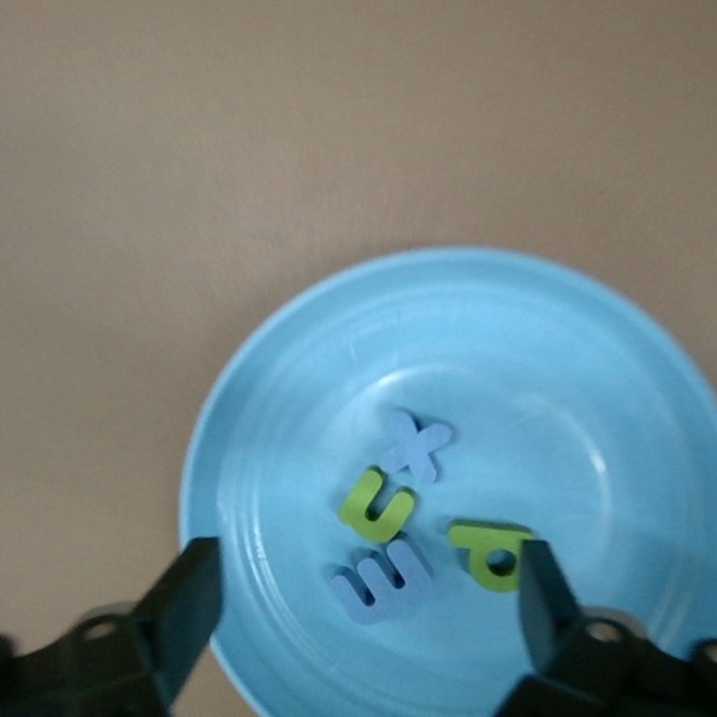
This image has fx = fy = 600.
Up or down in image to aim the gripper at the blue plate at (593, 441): up
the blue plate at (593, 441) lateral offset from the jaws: 0.080 meters right
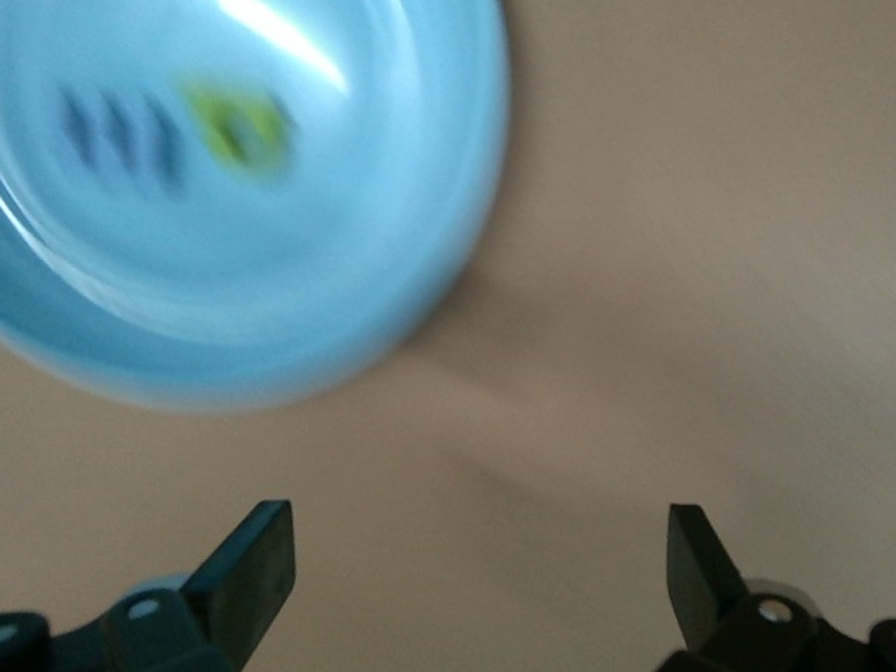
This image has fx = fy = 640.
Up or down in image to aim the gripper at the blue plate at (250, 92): up
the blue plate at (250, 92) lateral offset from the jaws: 0.075 meters left
